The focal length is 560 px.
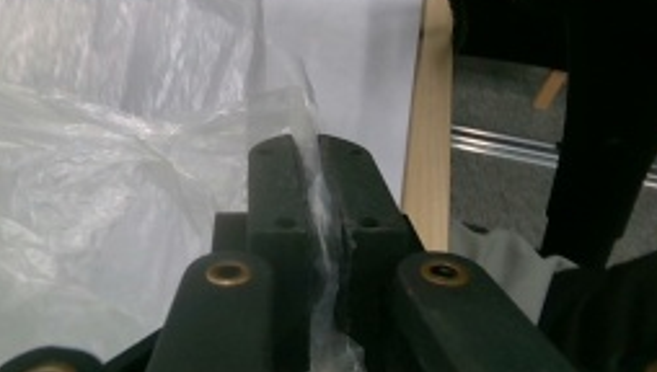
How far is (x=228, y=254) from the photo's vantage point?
7.5cm

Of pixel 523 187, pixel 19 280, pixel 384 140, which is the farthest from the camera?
pixel 523 187

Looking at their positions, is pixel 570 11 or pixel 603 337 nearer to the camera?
pixel 603 337

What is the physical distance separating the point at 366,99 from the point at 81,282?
187mm

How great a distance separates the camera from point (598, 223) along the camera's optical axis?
51.4cm

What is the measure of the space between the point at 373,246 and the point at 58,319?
0.156 meters

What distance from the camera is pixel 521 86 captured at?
1.670 metres

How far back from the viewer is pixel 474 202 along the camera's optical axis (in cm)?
131.9

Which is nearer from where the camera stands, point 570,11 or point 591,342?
point 591,342

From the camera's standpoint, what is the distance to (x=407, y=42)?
0.376 m

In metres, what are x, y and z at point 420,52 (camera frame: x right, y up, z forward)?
(0.059, 0.088, 0.375)

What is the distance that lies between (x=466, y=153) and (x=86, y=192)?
128.7 centimetres

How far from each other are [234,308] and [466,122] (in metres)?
1.504

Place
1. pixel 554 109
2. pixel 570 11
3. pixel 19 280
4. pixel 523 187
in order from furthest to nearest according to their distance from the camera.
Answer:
1. pixel 554 109
2. pixel 523 187
3. pixel 570 11
4. pixel 19 280

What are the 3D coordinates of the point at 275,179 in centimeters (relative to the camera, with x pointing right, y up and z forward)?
(-0.9, 0.1, 9.1)

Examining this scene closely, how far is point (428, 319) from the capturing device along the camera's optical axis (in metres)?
0.065

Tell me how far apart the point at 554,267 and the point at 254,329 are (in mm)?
362

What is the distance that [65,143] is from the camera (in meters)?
0.233

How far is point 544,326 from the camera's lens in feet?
1.120

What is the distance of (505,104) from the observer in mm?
1598

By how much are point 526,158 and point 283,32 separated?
1.215m

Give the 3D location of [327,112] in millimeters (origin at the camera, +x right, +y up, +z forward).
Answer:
(-2, 40, 308)

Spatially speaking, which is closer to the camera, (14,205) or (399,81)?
(14,205)
